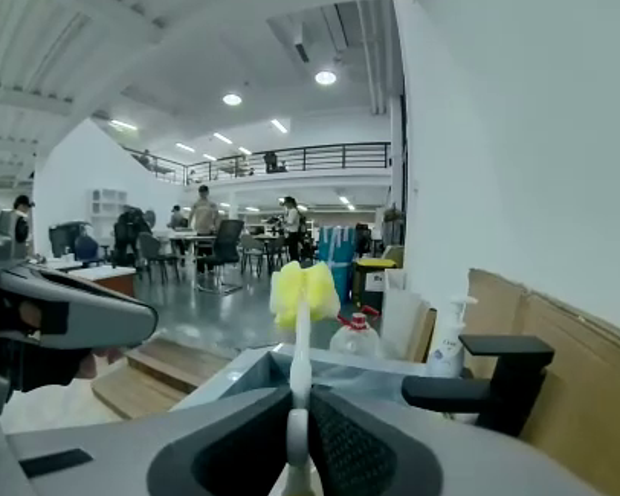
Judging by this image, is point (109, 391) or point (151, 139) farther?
point (151, 139)

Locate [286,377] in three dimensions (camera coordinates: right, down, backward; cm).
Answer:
(-5.5, 30.6, -49.1)

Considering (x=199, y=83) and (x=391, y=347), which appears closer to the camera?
(x=391, y=347)

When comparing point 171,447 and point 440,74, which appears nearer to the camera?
point 171,447

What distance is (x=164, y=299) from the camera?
2.682 metres

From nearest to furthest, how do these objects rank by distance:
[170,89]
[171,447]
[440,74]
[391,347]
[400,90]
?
[171,447] < [440,74] < [391,347] < [170,89] < [400,90]

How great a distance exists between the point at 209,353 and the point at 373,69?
649.0 centimetres

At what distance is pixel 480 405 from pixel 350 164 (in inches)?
276.55

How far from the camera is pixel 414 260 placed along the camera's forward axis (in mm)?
1750

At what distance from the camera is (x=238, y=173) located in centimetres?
663.3

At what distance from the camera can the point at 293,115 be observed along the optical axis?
6.229m

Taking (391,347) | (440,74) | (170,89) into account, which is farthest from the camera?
(170,89)

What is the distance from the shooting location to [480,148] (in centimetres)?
56.4

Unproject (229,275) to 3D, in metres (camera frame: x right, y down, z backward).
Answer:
(-1.430, 0.478, -3.944)

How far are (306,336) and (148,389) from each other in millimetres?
1658

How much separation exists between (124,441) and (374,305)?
8.056 feet

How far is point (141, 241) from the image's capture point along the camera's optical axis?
2.885m

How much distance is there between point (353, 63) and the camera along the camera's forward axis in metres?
4.777

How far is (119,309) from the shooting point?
11.2 cm

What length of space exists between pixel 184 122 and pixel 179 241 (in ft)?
14.487

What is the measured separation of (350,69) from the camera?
4957mm

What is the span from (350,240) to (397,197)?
351.5cm

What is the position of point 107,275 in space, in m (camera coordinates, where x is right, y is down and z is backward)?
(-1.587, 0.182, -1.446)
